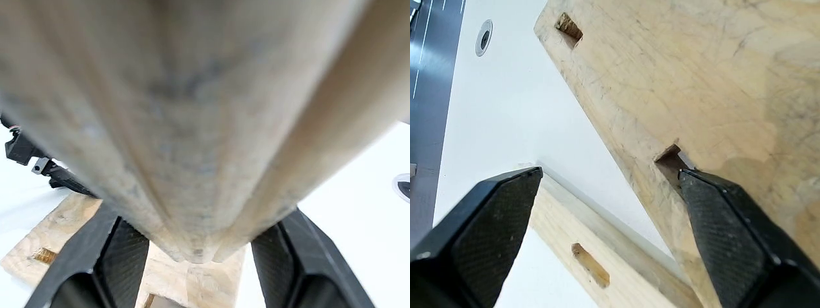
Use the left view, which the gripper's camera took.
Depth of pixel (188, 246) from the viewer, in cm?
7.8 centimetres.
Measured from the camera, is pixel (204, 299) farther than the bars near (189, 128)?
yes
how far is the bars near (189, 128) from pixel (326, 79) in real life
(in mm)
It's about 27 millimetres.
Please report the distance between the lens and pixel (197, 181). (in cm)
5.2 centimetres or so.
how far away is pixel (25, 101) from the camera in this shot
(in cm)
4.0 centimetres or so.
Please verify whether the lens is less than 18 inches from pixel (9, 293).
yes
